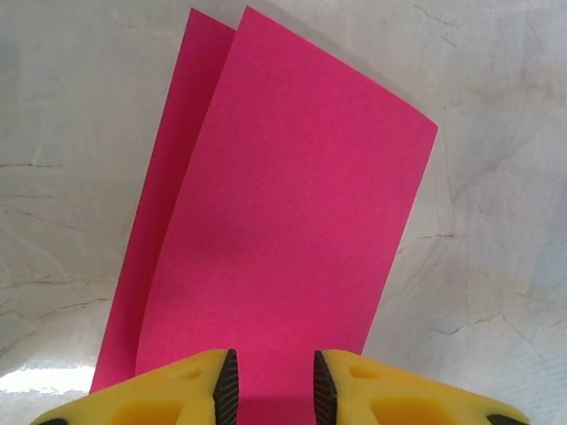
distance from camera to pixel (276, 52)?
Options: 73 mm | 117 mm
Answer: 117 mm
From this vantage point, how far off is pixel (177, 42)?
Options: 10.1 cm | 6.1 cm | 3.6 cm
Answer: 10.1 cm
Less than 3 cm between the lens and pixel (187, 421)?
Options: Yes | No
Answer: No
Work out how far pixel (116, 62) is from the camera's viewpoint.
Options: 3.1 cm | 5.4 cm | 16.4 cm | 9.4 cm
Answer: 9.4 cm
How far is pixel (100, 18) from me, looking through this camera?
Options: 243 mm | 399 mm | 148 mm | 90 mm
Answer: 90 mm
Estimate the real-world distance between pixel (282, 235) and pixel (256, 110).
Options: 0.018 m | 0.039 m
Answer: 0.039 m
